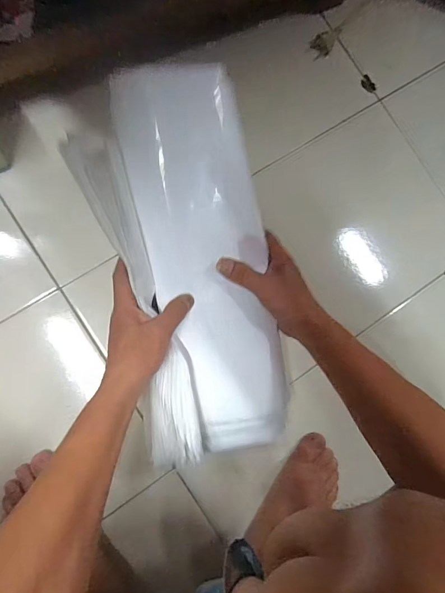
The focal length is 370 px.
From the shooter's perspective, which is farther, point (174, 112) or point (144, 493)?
point (144, 493)

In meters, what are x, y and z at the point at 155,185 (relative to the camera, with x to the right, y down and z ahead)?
(-0.071, -0.117, 0.389)

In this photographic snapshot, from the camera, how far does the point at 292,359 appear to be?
0.547m

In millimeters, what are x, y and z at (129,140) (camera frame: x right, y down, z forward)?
(-95, -159, 375)

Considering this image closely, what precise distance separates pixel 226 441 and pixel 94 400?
0.665 feet

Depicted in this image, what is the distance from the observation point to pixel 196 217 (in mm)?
400

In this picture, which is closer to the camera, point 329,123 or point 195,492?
point 195,492

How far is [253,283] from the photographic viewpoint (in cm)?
40.3

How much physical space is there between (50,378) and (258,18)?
0.683 meters

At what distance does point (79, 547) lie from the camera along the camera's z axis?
277mm

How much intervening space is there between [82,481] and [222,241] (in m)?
0.261

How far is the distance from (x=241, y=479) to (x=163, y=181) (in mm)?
409

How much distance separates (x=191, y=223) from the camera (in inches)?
15.82

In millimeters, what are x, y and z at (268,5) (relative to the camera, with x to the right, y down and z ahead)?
(78, -490, 618)

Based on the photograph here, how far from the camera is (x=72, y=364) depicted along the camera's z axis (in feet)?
1.848

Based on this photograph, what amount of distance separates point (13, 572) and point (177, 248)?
0.989 feet

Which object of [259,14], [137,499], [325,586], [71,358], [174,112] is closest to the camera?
[325,586]

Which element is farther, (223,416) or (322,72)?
(322,72)

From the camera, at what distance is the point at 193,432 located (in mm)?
425

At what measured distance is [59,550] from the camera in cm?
26.6

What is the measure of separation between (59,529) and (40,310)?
13.82 inches

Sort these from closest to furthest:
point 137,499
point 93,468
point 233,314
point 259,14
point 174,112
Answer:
1. point 93,468
2. point 174,112
3. point 233,314
4. point 137,499
5. point 259,14

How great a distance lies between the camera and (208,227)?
1.319 feet
